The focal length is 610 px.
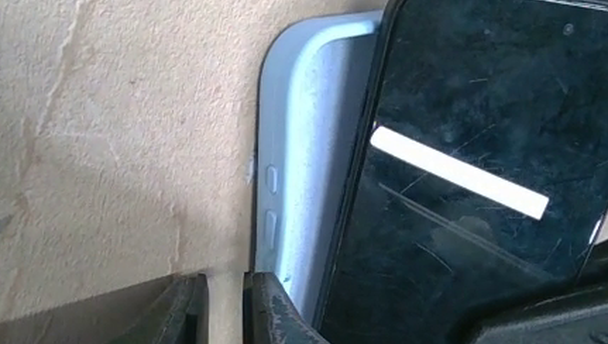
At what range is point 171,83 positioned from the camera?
124 mm

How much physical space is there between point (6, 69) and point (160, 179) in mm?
42

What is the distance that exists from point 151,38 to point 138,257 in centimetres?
4.9

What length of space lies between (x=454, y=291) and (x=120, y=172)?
99 mm

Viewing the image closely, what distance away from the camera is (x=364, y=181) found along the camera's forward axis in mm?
155

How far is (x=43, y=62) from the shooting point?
0.102 metres

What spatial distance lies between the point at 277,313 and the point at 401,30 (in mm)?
71

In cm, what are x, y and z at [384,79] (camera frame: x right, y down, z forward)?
(1.9, -2.2, 14.5)

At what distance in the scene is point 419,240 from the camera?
0.163 metres

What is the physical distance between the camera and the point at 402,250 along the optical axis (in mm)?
164

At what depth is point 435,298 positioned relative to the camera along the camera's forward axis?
0.171 m

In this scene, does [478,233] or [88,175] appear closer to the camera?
[88,175]

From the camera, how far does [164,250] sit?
0.138 m

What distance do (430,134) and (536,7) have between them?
0.121 feet

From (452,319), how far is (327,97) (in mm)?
73

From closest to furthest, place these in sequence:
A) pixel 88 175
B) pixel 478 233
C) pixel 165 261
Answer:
pixel 88 175
pixel 165 261
pixel 478 233

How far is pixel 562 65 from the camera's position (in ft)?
0.483

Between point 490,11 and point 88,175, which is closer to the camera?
point 88,175

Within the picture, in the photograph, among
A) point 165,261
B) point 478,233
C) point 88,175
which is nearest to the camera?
point 88,175

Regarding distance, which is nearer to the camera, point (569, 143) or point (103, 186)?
point (103, 186)

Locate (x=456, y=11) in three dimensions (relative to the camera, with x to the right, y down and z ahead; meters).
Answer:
(0.034, -0.036, 0.141)

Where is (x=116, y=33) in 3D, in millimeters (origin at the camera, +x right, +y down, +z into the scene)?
(-35, -26, 110)

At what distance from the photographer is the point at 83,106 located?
0.362ft
